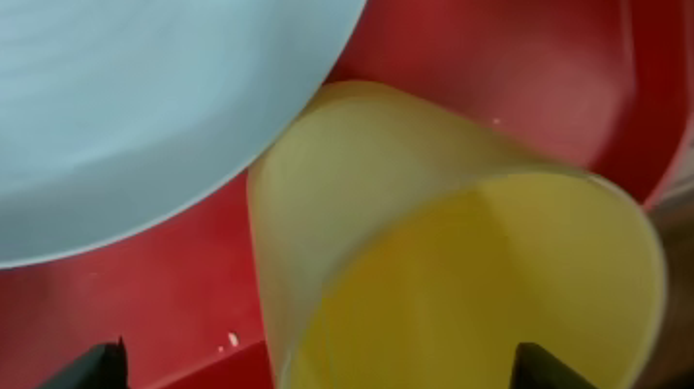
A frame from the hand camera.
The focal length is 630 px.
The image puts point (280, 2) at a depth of 159 mm.
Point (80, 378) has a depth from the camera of 80 mm.
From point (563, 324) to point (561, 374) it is 56 mm.
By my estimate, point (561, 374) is 83 mm from the camera.
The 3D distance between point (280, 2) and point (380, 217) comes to 84 mm.
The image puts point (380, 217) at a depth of 98 mm.
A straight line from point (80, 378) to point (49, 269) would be 104 mm long.
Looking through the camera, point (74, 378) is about 80 mm away.
